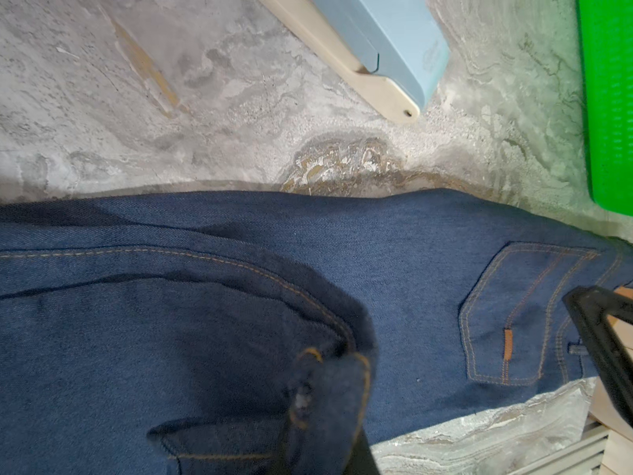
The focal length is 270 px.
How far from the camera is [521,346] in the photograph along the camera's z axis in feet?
0.928

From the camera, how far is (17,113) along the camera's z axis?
0.145m

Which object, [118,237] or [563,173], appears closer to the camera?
[118,237]

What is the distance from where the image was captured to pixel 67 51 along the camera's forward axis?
14.7 centimetres

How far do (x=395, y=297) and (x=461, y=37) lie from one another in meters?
0.208

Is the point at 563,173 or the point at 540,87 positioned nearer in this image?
the point at 540,87

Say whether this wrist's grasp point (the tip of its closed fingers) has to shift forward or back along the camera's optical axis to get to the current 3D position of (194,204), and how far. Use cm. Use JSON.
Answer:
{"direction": "forward", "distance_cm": 7.6}

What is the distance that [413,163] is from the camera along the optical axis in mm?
225

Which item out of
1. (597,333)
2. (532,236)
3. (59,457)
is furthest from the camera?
(532,236)

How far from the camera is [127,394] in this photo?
172 millimetres

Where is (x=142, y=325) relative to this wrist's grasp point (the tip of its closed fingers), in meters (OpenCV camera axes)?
(-0.110, -0.001, 0.072)

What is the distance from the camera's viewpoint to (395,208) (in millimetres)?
204

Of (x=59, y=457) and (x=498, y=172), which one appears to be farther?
(x=498, y=172)

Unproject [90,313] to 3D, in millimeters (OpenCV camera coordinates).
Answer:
(-132, 41, 157)

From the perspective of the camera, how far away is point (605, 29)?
0.237 meters

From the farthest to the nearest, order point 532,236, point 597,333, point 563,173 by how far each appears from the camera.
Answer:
point 563,173
point 532,236
point 597,333

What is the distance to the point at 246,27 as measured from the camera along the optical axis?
171mm

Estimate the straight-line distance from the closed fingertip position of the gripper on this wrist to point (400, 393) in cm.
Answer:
19.3

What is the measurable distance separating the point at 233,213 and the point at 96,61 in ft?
0.344

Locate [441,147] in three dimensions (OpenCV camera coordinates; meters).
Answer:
(0.110, -0.074, 0.232)

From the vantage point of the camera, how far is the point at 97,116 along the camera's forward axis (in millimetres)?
156

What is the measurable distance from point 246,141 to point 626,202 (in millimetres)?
393

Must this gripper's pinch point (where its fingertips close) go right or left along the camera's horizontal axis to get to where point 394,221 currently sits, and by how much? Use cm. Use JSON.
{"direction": "right", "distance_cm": 5.8}

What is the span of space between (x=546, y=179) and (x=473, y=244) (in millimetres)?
137

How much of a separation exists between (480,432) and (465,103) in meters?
0.360

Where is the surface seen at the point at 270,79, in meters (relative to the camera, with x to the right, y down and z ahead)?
(-0.031, -0.098, 0.180)

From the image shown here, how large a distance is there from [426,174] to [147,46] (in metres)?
0.214
